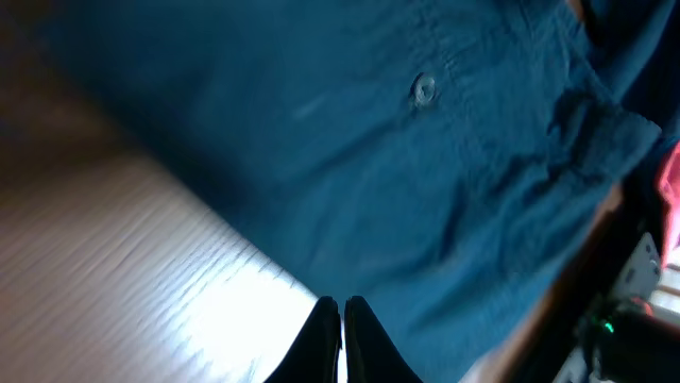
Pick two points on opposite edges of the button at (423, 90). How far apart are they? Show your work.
Real span ≈ 1.9 cm
Edges: (423, 73), (423, 107)
Span in the image = 107 - 73 = 34 px
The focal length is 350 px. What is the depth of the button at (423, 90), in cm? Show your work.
Distance = focal length * real span / span in the image = 350 * 1.9 / 34 = 19.6 cm
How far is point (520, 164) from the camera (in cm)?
24.8
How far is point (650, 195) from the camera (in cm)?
35.3
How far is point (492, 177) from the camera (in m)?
0.236
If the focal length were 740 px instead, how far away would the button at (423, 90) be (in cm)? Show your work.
Distance = focal length * real span / span in the image = 740 * 1.9 / 34 = 41.4 cm
